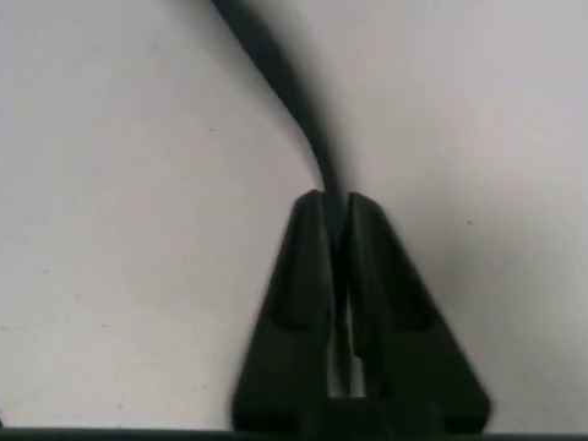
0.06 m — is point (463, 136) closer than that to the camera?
no

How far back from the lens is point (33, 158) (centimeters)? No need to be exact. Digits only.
15

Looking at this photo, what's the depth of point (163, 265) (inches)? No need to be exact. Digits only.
6

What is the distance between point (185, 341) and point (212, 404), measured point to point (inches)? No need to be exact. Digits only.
1

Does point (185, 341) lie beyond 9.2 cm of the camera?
yes

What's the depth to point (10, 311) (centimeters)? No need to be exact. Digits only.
15

